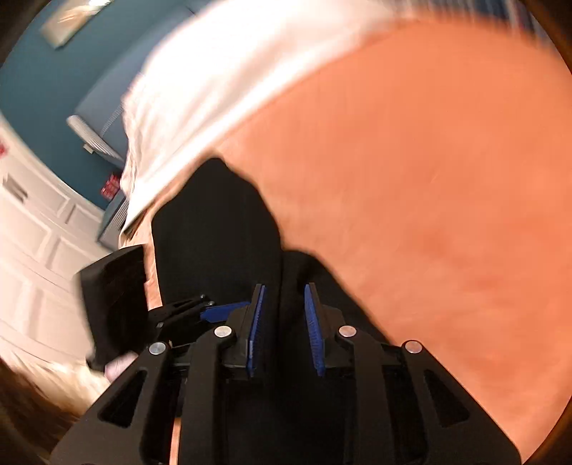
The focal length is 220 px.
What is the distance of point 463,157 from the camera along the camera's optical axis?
16.1 centimetres

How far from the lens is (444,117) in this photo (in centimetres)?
19.5

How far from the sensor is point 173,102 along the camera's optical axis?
582mm

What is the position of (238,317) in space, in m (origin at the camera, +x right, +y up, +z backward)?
(-0.020, -0.037, -0.091)

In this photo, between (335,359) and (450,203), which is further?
(450,203)

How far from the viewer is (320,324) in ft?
0.285

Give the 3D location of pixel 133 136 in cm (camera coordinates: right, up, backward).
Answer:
(-60.6, 39.0, -67.3)

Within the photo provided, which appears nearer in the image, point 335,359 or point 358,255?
point 335,359

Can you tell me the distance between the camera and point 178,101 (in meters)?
0.577

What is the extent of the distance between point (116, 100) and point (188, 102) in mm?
1014

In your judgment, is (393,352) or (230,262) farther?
(230,262)

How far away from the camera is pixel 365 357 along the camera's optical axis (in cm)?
6.4

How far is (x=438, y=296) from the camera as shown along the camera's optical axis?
12.8 centimetres

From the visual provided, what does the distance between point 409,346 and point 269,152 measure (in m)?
0.331

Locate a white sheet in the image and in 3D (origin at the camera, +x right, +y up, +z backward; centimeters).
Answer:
(221, 78), at (-19.0, 47.4, -53.7)

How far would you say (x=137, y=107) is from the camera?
2.117 ft

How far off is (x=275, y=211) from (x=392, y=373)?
21.9cm

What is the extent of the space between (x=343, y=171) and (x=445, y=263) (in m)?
0.149
